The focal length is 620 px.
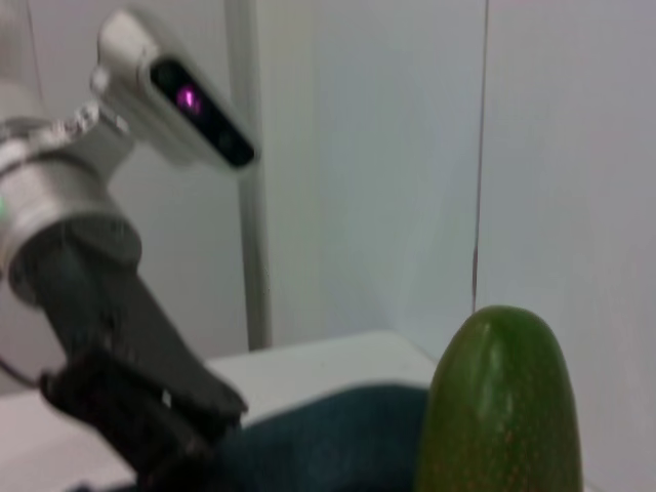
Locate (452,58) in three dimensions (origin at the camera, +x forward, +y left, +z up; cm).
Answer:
(54.1, -10.2, 16.4)

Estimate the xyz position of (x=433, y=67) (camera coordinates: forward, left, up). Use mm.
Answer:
(571, -90, 166)

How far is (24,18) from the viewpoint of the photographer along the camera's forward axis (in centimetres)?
113.1

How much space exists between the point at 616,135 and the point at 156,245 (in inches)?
42.04

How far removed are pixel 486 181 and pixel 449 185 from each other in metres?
0.056

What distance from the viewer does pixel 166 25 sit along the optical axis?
115.2 centimetres

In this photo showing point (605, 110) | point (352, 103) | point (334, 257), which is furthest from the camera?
point (334, 257)

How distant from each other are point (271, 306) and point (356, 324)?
1.502 ft

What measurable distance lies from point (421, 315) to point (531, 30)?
0.320 metres

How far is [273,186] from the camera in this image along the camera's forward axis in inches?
44.56

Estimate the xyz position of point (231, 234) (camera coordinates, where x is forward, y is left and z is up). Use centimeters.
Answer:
(131.0, 21.9, 2.9)

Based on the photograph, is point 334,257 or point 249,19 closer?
point 334,257

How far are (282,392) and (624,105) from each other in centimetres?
43.7

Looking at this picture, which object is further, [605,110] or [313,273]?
[313,273]

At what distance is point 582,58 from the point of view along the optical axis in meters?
0.409

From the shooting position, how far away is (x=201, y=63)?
1.178m

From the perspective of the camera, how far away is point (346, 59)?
736 millimetres

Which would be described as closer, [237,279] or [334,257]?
[334,257]

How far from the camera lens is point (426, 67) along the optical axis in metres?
0.580

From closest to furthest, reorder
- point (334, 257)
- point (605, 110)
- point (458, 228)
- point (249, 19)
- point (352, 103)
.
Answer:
point (605, 110) → point (458, 228) → point (352, 103) → point (334, 257) → point (249, 19)

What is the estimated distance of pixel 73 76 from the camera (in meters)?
1.170

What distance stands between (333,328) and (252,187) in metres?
0.445

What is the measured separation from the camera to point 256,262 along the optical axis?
133.7cm
